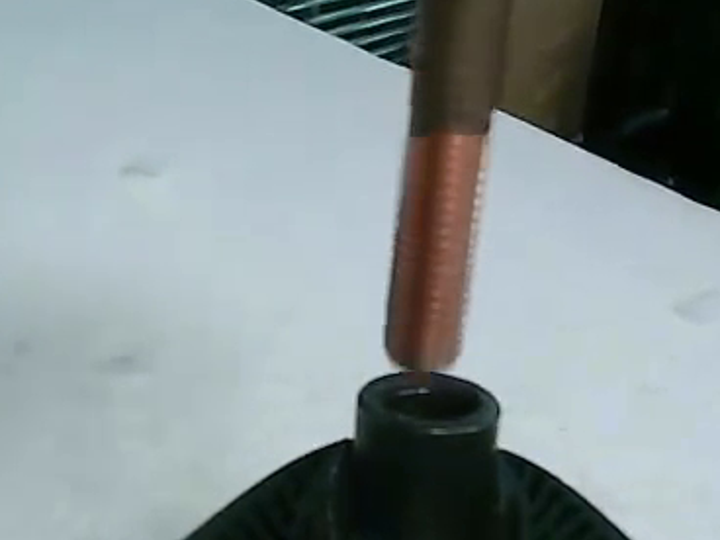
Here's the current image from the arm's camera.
| farther target (point x=503, y=343, point x=200, y=89) | Point x=200, y=89 |
| point x=482, y=237 distance from lens | 404 mm |
| point x=137, y=488 distance from viewpoint | 263 mm |
| real distance point x=503, y=343 to point x=227, y=376 | 107 mm |
| range to point x=208, y=335 | 323 mm |
| viewer distance to point x=274, y=429 | 288 mm |
| camera depth of point x=227, y=376 | 306 mm |
